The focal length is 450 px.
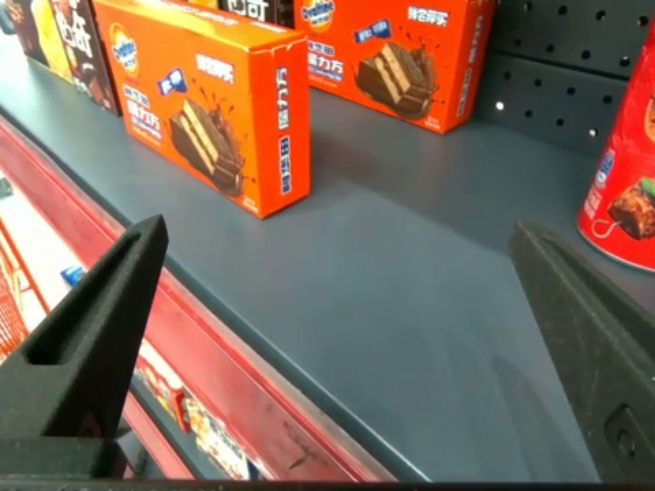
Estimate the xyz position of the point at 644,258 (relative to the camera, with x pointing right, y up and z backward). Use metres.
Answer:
(0.182, -0.007, -0.264)

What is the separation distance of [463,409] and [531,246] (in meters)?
0.107

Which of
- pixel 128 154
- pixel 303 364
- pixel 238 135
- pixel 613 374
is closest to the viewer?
pixel 613 374

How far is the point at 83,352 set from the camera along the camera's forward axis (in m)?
0.076

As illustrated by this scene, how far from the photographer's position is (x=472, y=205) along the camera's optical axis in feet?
1.018

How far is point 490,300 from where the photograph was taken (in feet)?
0.799

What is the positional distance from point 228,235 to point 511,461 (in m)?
0.186

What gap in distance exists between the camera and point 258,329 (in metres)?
0.220

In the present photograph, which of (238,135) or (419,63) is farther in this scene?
(419,63)

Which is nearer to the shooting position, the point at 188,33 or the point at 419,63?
the point at 188,33

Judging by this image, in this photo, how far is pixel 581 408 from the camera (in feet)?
0.312

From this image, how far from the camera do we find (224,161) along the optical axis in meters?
0.279

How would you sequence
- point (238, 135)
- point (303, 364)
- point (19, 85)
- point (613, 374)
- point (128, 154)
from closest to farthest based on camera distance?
point (613, 374)
point (303, 364)
point (238, 135)
point (128, 154)
point (19, 85)

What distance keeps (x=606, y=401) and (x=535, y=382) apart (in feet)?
0.436

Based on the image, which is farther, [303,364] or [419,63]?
[419,63]

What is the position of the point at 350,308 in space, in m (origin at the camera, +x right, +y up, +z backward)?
(0.012, -0.033, -0.233)

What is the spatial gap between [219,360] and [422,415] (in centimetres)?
9.8

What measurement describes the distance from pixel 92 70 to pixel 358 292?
1.034 feet

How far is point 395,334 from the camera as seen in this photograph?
0.732ft

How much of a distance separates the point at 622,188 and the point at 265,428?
0.764ft

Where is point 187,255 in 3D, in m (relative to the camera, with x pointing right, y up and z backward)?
(-0.081, -0.006, -0.257)

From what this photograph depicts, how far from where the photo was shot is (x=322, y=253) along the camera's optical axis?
264 mm

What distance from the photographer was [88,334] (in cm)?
8.0
